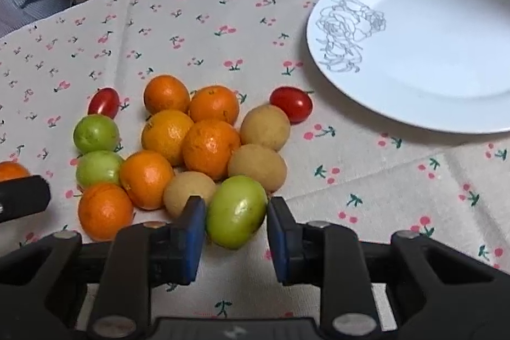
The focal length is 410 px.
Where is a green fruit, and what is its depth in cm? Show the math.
Location: (237, 208)
Edge pixels: (219, 245), (252, 179)
Apparent size = √((252 - 219)² + (245 - 179)²) = 74 px
Physical size ≈ 2.7 cm
Distance from the camera = focal length × physical size / apparent size = 410 × 2.7 / 74 = 15.0 cm
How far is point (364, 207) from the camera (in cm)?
18.7
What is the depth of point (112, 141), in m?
0.253
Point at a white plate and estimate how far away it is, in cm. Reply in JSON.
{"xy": [453, 44], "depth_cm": 24.4}
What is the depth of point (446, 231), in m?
0.164
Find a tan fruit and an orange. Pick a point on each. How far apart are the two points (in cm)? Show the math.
Tan fruit: at (253, 161), depth ≈ 20.1 cm
Orange: at (146, 173), depth ≈ 20.9 cm
Difference in the image plane ≈ 5.6 cm
Depth difference = 20.9 - 20.1 = 0.8 cm
Straight-line distance = √(difference in the image plane² + depth difference²) = √(5.6² + 0.8²) = 5.7 cm
